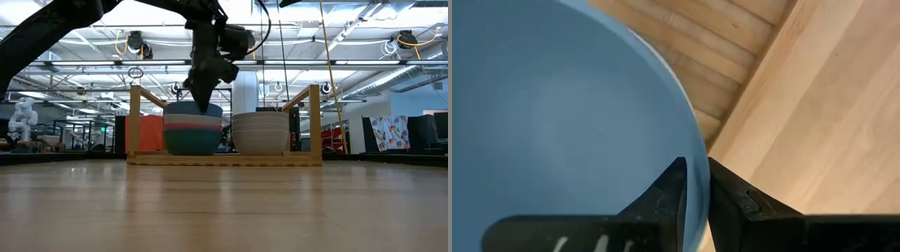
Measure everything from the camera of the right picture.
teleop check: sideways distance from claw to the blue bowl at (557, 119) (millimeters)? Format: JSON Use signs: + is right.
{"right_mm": -87}
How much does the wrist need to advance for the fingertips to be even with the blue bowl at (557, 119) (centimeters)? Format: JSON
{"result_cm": 4.1}
